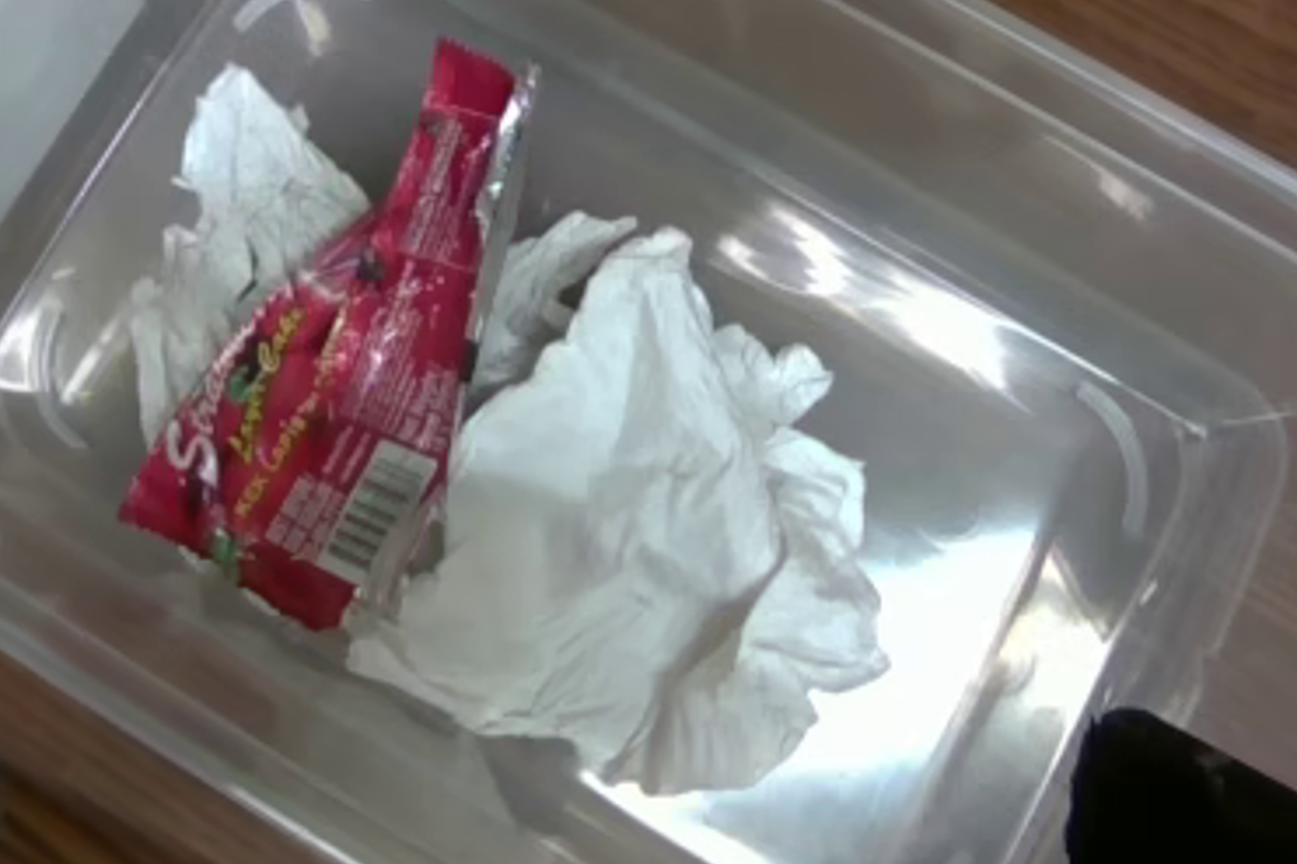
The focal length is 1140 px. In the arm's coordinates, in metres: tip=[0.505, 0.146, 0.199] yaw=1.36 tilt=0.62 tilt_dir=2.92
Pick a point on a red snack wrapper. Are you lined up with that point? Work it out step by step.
Red snack wrapper: at (295, 470)
Spot straight below the gripper: (518, 621)
Gap right in the picture: about -0.052 m
Gap up in the picture: about 0.034 m
Picture right, in the arm's axes = (cos(yaw), sin(yaw)) = (cos(1.36), sin(1.36)) = (0.209, 0.978)
Picture up, in the arm's axes = (-sin(yaw), cos(yaw)) = (-0.978, 0.209)
Move = gap right * picture right + gap up * picture up = -0.052 * (0.209, 0.978) + 0.034 * (-0.978, 0.209) = (-0.044, -0.044) m
Target = tip + move = (0.505, 0.146) + (-0.044, -0.044) = (0.461, 0.102) m
Length of the move = sqrt((-0.044)^2 + (-0.044)^2) = 0.062 m
Lined up (within 0.02 m)? 0.062 >= 0.02, so no
